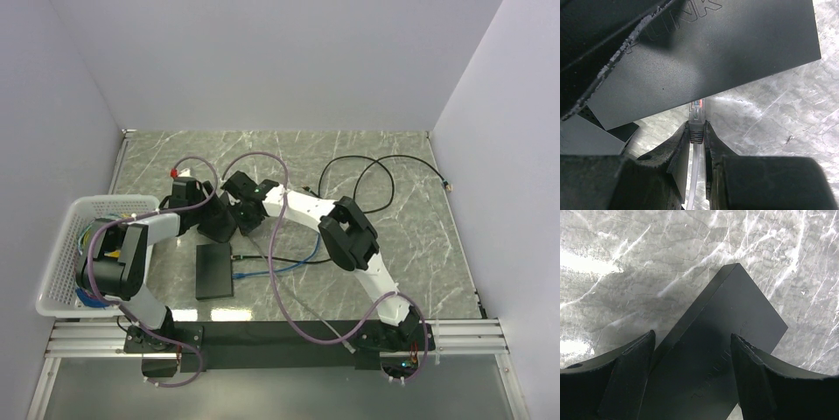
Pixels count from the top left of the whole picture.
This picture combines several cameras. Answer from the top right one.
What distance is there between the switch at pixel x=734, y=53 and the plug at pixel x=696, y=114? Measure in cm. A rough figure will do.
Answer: It's about 6 centimeters.
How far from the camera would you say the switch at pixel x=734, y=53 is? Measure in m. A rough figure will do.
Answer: Roughly 0.10 meters.
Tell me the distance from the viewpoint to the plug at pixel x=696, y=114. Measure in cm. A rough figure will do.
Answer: I'd estimate 14 centimeters.
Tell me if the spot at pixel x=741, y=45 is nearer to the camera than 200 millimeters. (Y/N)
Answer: Y
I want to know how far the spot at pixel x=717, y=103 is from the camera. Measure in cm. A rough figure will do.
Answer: I'd estimate 14 centimeters.
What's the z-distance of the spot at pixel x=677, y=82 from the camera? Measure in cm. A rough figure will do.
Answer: Depth: 11 centimeters.
